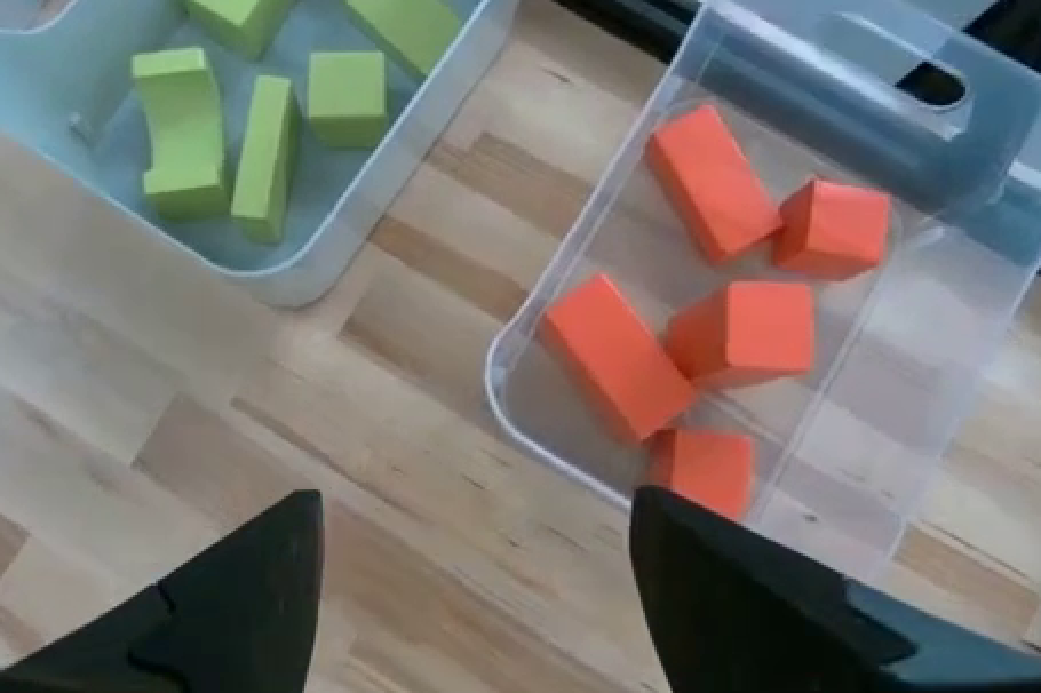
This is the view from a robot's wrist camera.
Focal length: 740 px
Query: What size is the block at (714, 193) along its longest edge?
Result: Approximately 2.4 in.
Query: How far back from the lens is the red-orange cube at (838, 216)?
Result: Approximately 11.4 in.
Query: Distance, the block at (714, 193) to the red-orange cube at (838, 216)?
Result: Approximately 1.9 in.
